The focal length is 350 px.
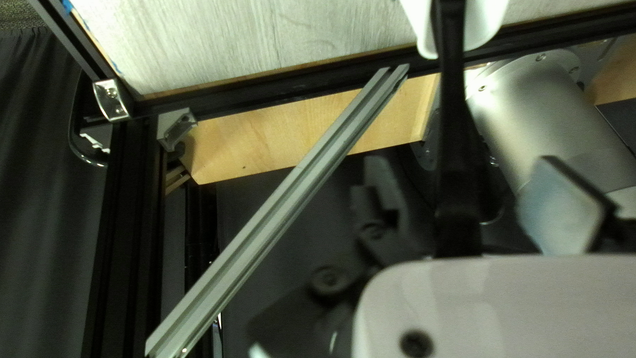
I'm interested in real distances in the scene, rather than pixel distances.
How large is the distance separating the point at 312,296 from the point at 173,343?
0.160 m

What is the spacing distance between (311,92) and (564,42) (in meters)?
0.244

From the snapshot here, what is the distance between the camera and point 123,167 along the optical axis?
28.7cm

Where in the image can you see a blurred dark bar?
[457, 132]

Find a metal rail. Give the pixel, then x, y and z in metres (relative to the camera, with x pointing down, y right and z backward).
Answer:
(285, 199), at (0.016, -0.021, -0.261)

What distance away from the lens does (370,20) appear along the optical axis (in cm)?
29.1

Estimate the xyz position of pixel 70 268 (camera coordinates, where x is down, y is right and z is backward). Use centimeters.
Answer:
(17.8, -47.0, -69.0)

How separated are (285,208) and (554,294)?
0.194 m

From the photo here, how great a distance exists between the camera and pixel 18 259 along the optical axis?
0.700 meters

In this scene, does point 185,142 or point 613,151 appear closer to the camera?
point 613,151

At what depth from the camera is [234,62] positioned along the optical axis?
0.303 meters

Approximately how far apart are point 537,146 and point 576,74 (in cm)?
11.7

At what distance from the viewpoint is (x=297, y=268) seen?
0.696m

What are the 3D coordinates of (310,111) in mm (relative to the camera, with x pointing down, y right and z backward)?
(-68, -4, -375)

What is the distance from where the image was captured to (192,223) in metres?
0.747

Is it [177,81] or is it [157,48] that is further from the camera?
[177,81]

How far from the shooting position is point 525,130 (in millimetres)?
333

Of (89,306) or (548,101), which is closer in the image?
(89,306)

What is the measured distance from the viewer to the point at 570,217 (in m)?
0.139
